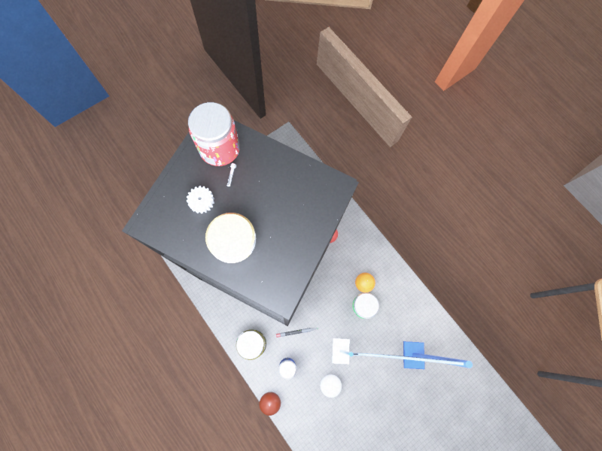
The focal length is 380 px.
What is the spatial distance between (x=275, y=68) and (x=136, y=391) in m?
1.904

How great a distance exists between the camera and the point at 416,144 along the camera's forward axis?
7.192 ft

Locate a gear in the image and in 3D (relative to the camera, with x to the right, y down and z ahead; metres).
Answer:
[200,199], at (-0.186, -0.048, 0.709)

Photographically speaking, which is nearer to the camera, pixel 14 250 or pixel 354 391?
pixel 354 391

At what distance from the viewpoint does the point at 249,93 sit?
2.079m

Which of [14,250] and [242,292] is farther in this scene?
[14,250]

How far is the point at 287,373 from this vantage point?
43.62 inches

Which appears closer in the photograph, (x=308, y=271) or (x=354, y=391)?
(x=308, y=271)

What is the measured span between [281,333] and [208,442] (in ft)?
2.861

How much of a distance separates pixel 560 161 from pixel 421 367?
167.9 cm

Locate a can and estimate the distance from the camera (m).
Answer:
(230, 237), 0.658 m

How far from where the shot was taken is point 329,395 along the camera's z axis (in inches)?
46.09

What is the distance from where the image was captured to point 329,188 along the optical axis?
0.727 m

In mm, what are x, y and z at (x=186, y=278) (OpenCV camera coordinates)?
(-392, 181, 1305)

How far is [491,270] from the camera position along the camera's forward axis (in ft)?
6.584

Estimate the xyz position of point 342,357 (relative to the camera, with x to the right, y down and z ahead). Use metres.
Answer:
(0.136, 0.429, 1.239)

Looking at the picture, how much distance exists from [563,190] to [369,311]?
1.606 metres

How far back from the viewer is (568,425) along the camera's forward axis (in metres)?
1.814

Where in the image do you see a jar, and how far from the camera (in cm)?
[250, 344], 114.8 cm

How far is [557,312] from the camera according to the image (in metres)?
1.959
